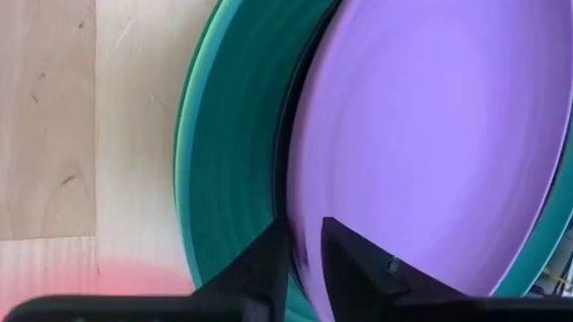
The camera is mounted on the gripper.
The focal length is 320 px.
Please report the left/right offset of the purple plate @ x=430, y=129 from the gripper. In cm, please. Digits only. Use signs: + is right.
+7.3
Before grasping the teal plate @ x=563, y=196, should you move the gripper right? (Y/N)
Y
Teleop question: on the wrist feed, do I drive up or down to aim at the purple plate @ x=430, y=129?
up
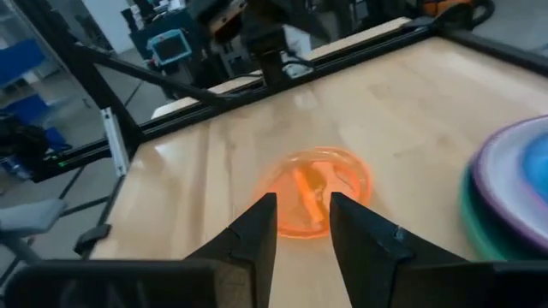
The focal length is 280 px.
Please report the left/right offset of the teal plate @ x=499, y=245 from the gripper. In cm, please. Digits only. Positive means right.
+16.2
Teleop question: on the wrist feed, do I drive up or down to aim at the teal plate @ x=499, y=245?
down
